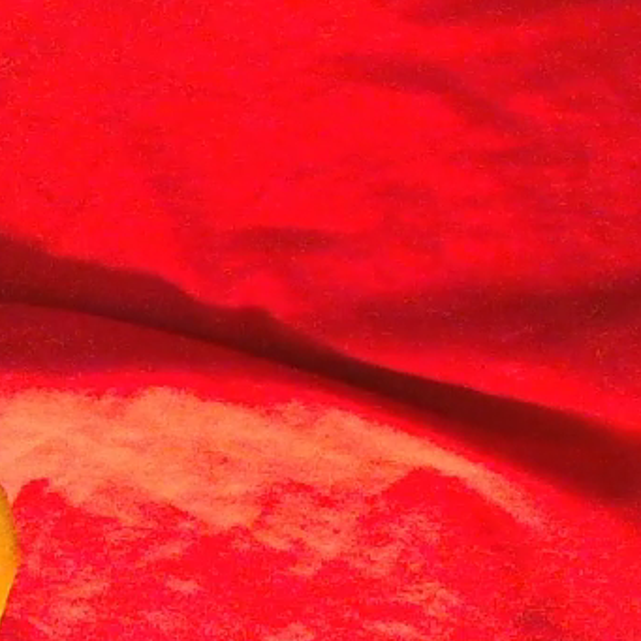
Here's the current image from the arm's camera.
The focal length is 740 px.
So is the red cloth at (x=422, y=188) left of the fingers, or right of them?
It's right for the red cloth.
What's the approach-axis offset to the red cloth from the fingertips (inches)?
Roughly 5 inches.
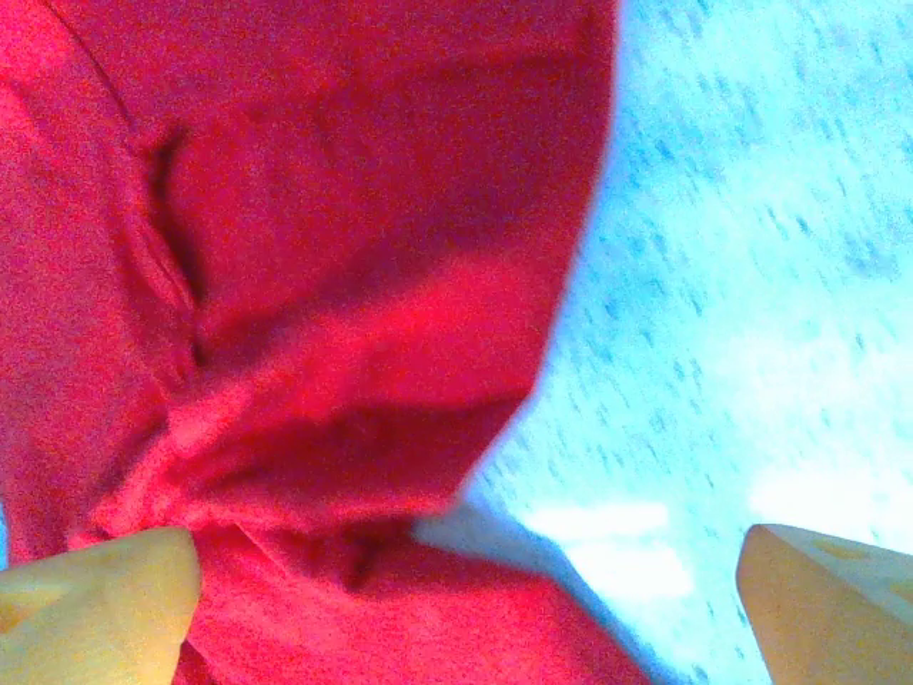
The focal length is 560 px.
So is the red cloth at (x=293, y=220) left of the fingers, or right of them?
It's left for the red cloth.
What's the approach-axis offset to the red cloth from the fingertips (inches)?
Roughly 4 inches.
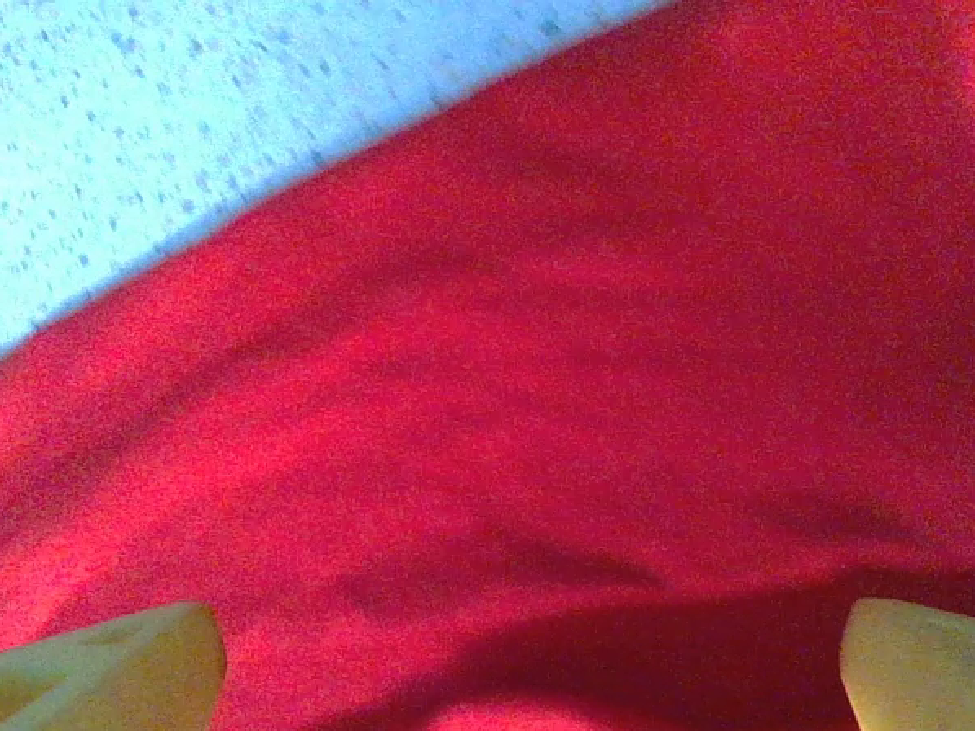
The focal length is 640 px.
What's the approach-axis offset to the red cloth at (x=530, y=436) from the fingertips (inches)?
Roughly 2 inches.
